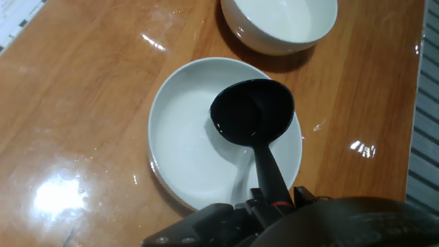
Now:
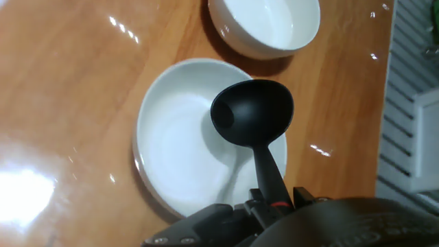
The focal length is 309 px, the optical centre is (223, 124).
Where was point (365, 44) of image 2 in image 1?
[394, 33]
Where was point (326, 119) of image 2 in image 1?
[350, 114]
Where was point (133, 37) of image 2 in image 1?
[150, 43]
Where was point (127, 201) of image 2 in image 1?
[144, 197]
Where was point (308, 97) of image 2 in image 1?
[330, 91]
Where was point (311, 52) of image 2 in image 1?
[332, 45]
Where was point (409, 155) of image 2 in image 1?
out of view
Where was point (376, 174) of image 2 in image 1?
[407, 169]
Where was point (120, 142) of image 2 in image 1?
[137, 141]
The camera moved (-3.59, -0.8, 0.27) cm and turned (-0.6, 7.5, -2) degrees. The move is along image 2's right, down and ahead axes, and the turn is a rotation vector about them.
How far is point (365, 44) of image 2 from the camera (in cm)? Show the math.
In image 1: (394, 33)
Lens distortion: small
Corrected for the turn = (394, 33) rotated by (0.6, -7.5, 2) degrees = (348, 40)
Disparity in x = 348 - 365 = -17 px
Pixels from centre = 348 - 223 = 125 px
Depth = (focal length · move right - pixels from centre · move ahead) / disparity = (309 · (-3.59) - 125 · 0.27) / (-17) = (-1109.31 - 33.75) / (-17) = -1143.06 / (-17) = 67.2 cm
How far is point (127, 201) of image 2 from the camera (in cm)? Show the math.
In image 1: (144, 197)
Lens distortion: small
Corrected for the turn = (144, 197) rotated by (0.6, -7.5, 2) degrees = (97, 193)
Disparity in x = 97 - 127 = -30 px
Pixels from centre = 97 - 223 = -126 px
Depth = (focal length · move right - pixels from centre · move ahead) / disparity = (309 · (-3.59) - (-126) · 0.27) / (-30) = (-1109.31 - (-34.02)) / (-30) = -1075.29 / (-30) = 35.8 cm
